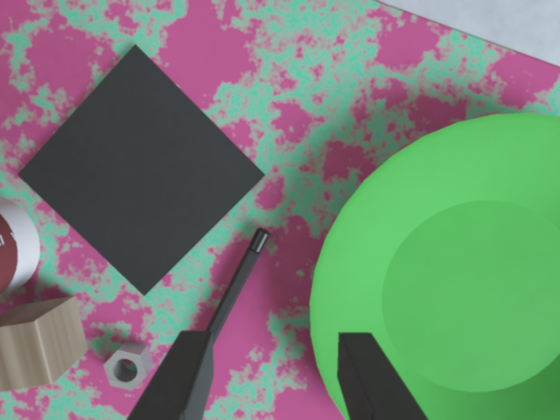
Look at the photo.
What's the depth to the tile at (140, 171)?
15.9 cm

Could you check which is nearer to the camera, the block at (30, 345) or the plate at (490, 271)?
The block

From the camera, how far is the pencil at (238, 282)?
16.2 cm

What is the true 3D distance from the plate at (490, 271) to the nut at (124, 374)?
19.0 cm

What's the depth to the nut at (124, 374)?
16.7 cm

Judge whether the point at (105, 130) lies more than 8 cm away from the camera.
Yep

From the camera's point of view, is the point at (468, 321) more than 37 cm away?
Nope

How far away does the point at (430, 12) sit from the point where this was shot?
78.9 cm

